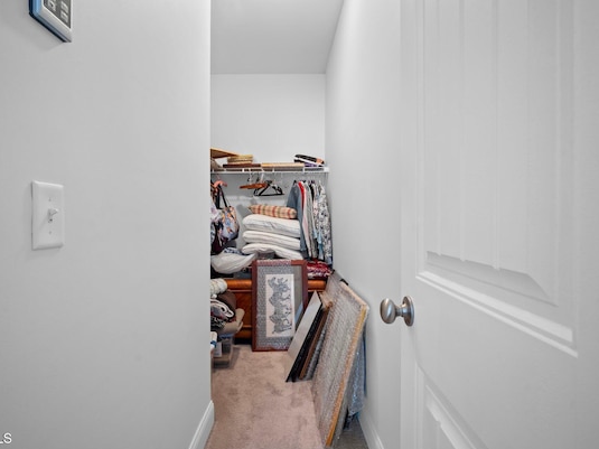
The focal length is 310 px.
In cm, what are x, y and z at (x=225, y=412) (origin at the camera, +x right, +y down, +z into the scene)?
(-43, 108, 175)

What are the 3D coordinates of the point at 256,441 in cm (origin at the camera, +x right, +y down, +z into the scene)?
(-22, 108, 154)

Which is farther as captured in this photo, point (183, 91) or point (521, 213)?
point (183, 91)

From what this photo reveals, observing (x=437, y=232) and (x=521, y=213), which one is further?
(x=437, y=232)

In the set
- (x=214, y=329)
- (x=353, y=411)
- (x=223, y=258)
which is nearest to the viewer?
(x=353, y=411)

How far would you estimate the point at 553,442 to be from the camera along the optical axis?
36 centimetres

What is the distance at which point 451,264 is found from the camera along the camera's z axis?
0.59 m

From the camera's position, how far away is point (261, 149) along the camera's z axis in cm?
339

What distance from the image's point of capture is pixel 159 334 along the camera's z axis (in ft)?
3.37

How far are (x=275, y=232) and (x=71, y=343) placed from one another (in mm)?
2315

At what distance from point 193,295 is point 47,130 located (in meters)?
0.98

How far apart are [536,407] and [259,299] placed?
93.6 inches

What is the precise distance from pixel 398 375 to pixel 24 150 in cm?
129

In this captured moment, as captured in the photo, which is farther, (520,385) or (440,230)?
(440,230)

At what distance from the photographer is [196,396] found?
141 centimetres

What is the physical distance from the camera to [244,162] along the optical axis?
3.00 m

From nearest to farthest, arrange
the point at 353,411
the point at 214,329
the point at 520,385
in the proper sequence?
1. the point at 520,385
2. the point at 353,411
3. the point at 214,329

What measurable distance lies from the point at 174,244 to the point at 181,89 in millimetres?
640

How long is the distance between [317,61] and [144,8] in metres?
2.51

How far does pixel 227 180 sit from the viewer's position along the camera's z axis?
10.8 ft

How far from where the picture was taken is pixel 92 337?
2.23 ft

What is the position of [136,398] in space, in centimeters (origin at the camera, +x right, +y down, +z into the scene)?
(-48, 50, 87)

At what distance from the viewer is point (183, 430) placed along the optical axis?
4.04 feet
